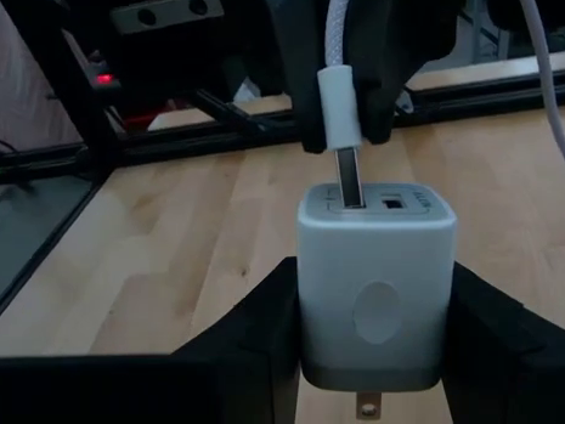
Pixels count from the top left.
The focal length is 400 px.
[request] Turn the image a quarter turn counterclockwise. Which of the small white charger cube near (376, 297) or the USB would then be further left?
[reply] the USB
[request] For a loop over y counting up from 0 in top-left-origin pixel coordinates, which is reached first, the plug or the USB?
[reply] the USB
